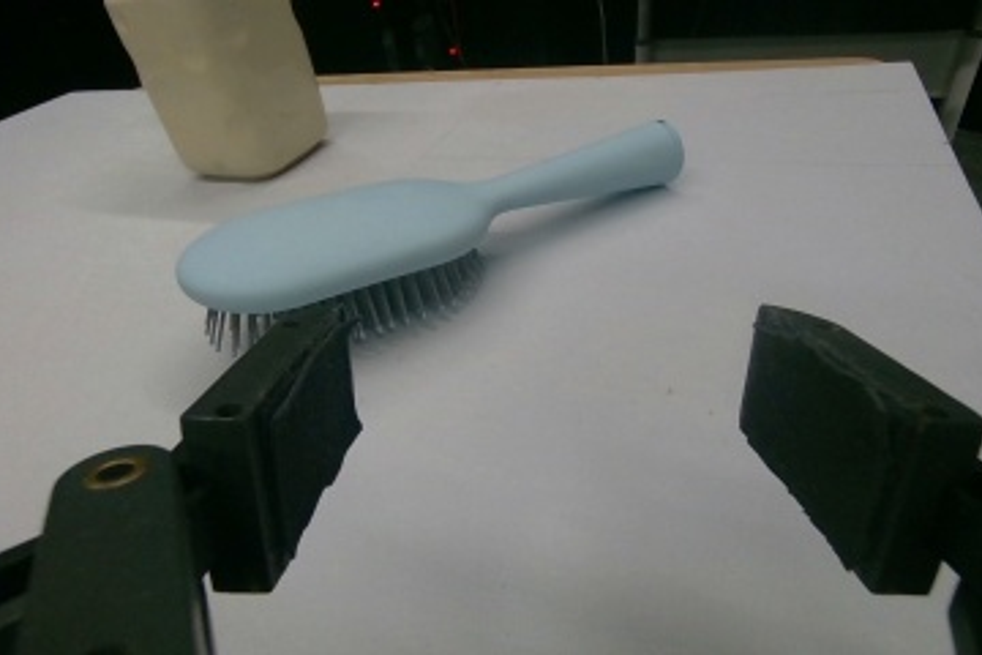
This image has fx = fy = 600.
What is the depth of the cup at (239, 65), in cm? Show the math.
Actual span ≈ 9.9 cm
Edge pixels: (153, 105), (304, 35)
Span in pixels = √((304 − 153)² + (105 − 35)²) = 166 px
Depth = focal length × actual span / span in pixels = 600 × 9.9 / 166 = 35.8 cm
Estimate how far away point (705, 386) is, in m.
0.19
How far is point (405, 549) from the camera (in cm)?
15.7
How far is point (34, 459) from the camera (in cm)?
20.3
